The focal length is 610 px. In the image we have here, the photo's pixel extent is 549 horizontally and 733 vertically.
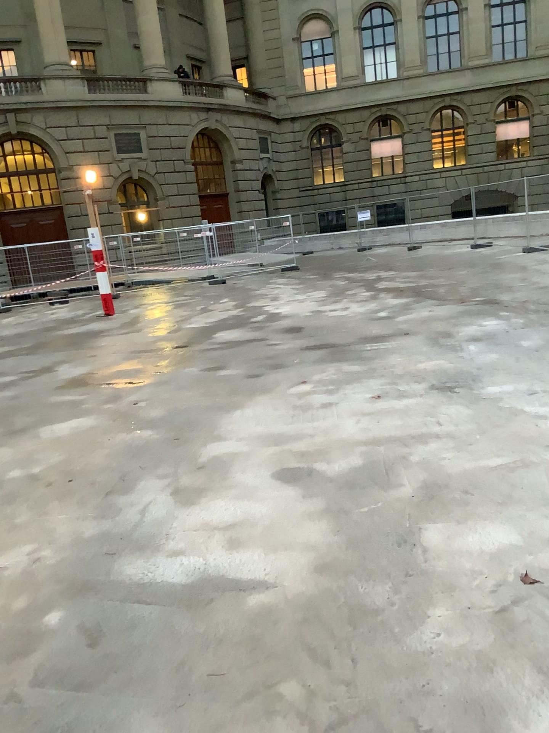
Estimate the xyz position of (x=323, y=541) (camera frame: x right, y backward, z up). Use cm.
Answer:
(23, -284, -85)

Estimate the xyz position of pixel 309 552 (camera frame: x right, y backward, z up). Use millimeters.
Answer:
(162, -2762, -883)

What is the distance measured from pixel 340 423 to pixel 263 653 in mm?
2289

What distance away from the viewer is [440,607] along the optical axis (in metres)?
2.29

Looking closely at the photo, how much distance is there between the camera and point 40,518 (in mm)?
3447

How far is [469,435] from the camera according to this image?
382 cm

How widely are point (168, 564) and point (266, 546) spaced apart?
1.50ft

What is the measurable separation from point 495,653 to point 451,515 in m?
0.89

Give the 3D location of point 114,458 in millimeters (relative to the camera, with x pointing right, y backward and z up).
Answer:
(-1094, -4180, -686)

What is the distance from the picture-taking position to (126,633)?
2.39m

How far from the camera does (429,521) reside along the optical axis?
9.41 ft

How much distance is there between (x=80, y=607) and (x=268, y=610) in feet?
2.71

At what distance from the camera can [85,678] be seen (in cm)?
217

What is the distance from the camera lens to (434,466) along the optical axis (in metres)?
3.43

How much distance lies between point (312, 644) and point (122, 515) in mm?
1505

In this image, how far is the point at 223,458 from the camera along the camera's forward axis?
3959mm

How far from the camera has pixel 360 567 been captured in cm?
260
